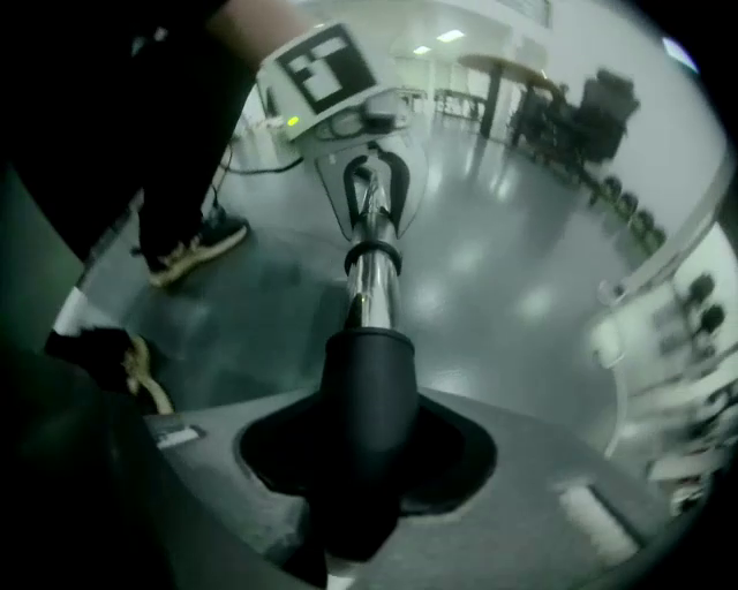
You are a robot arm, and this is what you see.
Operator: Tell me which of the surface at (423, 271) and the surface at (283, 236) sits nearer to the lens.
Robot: The surface at (423, 271)
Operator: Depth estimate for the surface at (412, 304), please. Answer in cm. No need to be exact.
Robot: 28 centimetres
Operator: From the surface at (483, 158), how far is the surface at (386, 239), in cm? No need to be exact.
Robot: 116 centimetres
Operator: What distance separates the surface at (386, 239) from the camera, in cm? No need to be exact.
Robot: 14 centimetres
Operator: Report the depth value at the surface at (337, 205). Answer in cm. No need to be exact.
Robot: 17 centimetres
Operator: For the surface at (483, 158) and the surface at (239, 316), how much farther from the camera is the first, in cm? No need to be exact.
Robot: 47 centimetres
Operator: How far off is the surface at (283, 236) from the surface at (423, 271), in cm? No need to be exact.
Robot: 33 centimetres
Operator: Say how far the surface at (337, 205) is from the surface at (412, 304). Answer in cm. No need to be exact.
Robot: 19 centimetres
